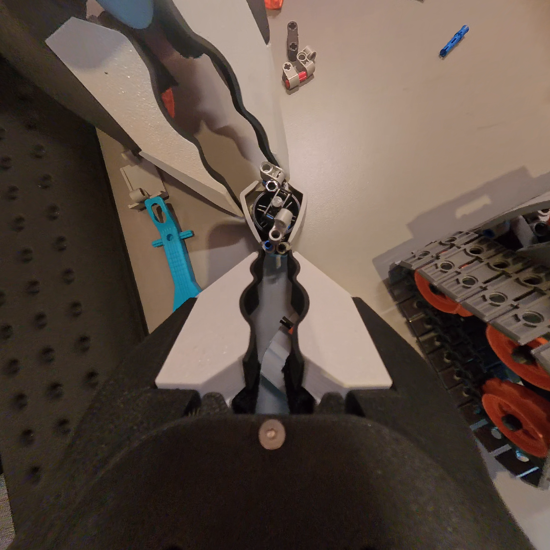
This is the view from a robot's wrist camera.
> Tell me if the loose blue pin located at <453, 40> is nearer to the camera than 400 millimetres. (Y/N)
Y.
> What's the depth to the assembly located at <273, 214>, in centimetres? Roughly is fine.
13 centimetres.
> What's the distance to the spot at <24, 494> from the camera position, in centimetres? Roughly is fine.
13 centimetres.
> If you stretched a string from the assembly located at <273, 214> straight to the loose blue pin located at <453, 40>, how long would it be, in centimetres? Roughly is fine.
19 centimetres.
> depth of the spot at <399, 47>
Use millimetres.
171 millimetres.
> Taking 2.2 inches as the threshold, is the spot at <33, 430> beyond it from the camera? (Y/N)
Y.
